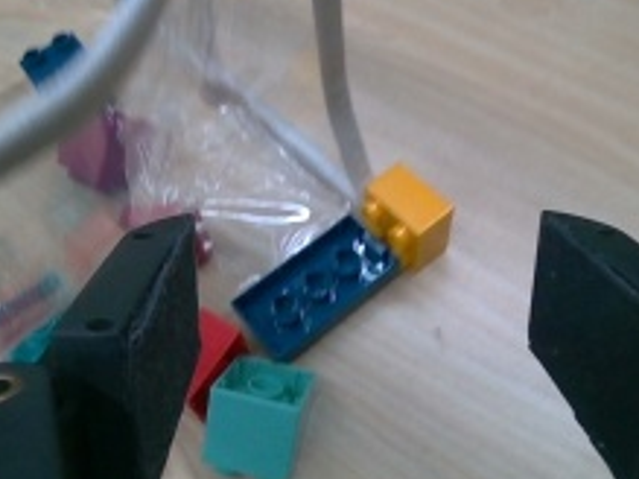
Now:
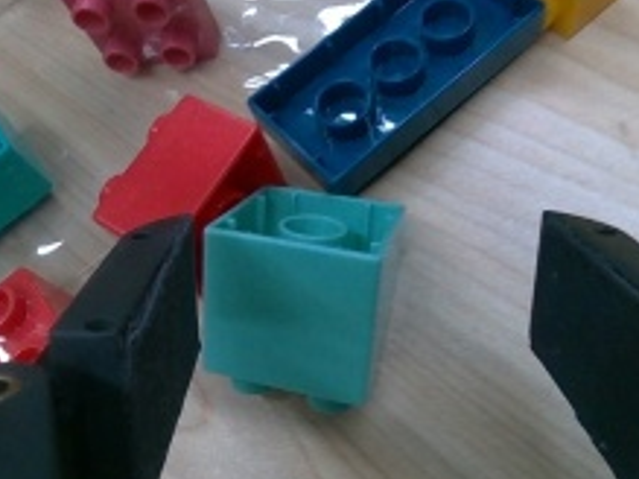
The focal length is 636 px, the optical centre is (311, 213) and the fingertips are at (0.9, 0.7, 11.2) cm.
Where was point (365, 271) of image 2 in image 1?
[292, 416]
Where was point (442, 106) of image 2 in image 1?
[343, 310]
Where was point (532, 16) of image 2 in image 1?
[392, 266]
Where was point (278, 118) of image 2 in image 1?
[248, 313]
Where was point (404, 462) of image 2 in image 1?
out of view
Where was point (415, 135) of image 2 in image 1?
[325, 327]
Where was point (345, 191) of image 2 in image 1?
[284, 361]
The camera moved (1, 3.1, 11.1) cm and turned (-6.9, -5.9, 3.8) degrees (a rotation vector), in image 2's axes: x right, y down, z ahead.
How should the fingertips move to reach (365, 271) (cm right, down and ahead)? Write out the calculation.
Match in image 1: (292, 416)
Lens distortion: small
Without the rotation = (292, 416) rotated by (6.9, 5.9, -3.8) degrees = (368, 333)
Disparity in y = 333 - 271 = 62 px
Pixels from centre = 333 - 213 = 120 px
Depth = (focal length × move down - pixels from centre × move ahead) / disparity = (636 × 3.1 - 120 × 11.1) / 62 = (1971.6 - 1332) / 62 = 639.6 / 62 = 10.3 cm
Right of the camera = (x - centre x) × depth / focal length = (365 - 311) × 10.3 / 636 = 0.9 cm
Down from the camera = (y - centre y) × depth / focal length = (271 - 213) × 10.3 / 636 = 0.9 cm
Offset = (right, down, depth) - fingertips = (0.9, 0.9, 10.3) - (0.9, 0.7, 11.2) = (0.0, 0.2, -0.9) cm
Between the fingers? yes
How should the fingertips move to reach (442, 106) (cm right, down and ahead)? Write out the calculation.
Match in image 1: (343, 310)
Lens distortion: small
Without the rotation = (343, 310) rotated by (6.9, 5.9, -3.8) degrees = (412, 229)
Disparity in y = 229 - 106 = 123 px
Pixels from centre = 229 - 213 = 16 px
Depth = (focal length × move down - pixels from centre × move ahead) / disparity = (636 × 3.1 - 16 × 11.1) / 123 = (1971.6 - 177.6) / 123 = 1794 / 123 = 14.6 cm
Right of the camera = (x - centre x) × depth / focal length = (442 - 311) × 14.6 / 636 = 3.0 cm
Down from the camera = (y - centre y) × depth / focal length = (106 - 213) × 14.6 / 636 = -2.5 cm
Offset = (right, down, depth) - fingertips = (3.0, -2.5, 14.6) - (0.9, 0.7, 11.2) = (2.1, -3.2, 3.4) cm
Between the fingers? no
